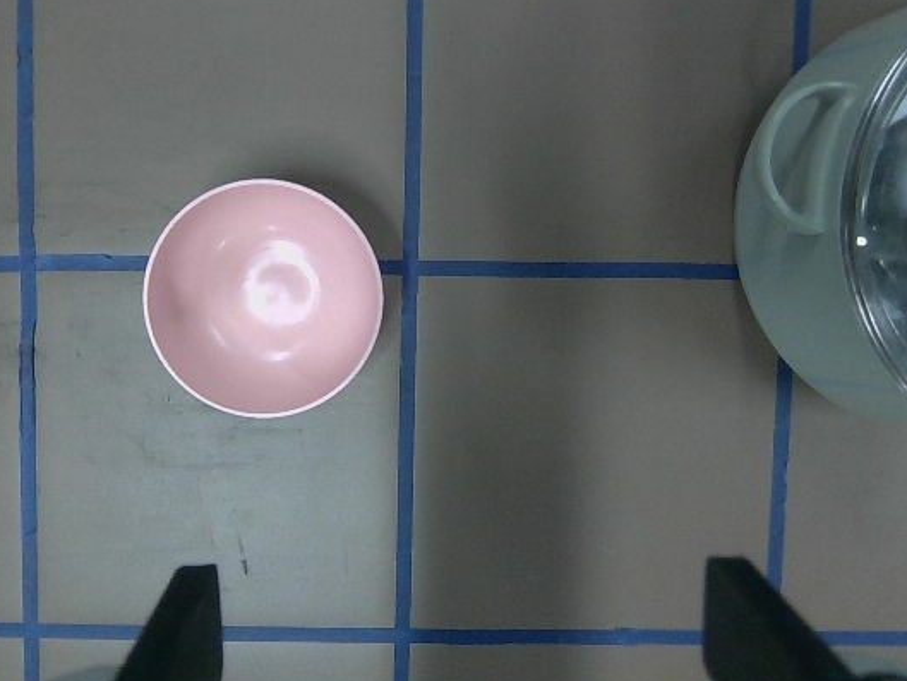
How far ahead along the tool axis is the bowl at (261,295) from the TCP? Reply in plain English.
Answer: Projected onto the approach axis, the distance from the fingertips to the bowl at (261,295) comes to 33.8 cm.
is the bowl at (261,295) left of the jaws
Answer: yes
